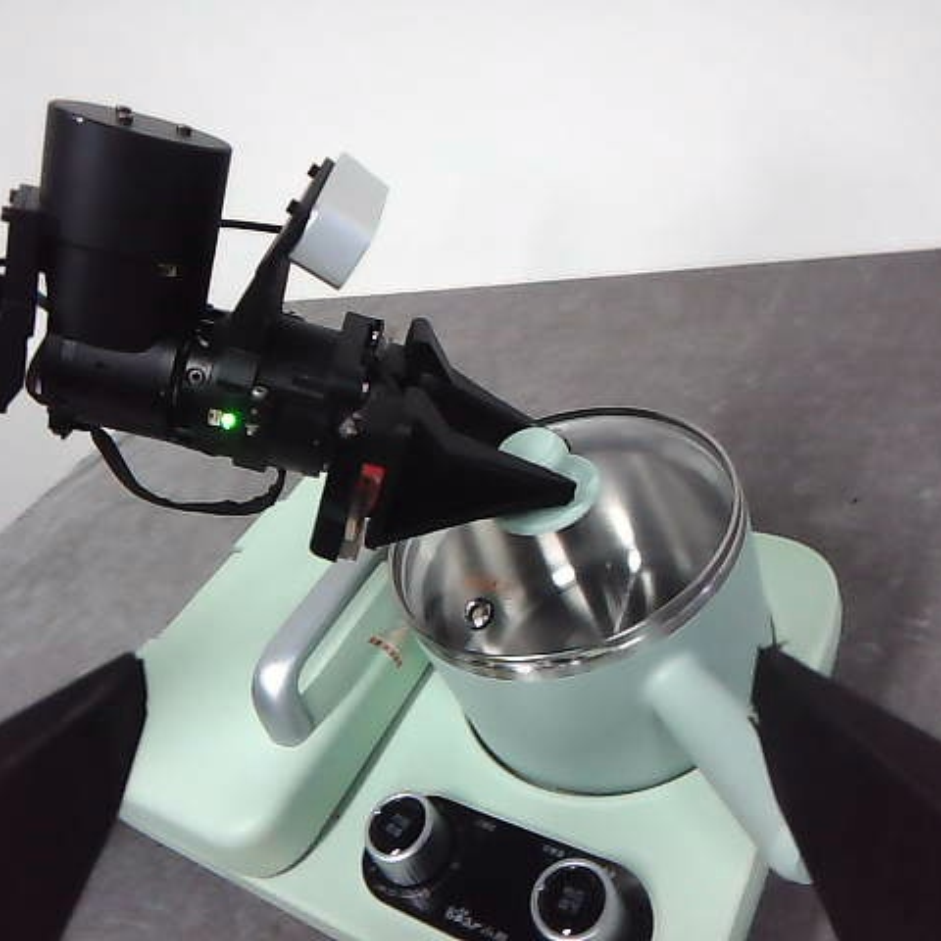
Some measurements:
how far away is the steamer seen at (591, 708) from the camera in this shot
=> The depth is 0.344 m.
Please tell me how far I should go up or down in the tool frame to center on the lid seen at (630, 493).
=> The TCP, moving up or down in the gripper's own frame to center on the lid seen at (630, 493), needs to go 0.073 m down.
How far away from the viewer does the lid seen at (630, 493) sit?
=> Close to 0.375 m.
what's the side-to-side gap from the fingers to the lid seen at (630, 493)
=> Roughly 0.076 m to the right for the lid seen at (630, 493).
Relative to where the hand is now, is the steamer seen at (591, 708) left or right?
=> Looks like right.
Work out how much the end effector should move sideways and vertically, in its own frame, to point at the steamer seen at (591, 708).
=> In the gripper frame, pointing the fingers straight at the steamer seen at (591, 708) calls for a shift of 0.055 m to the right and 0.140 m down.
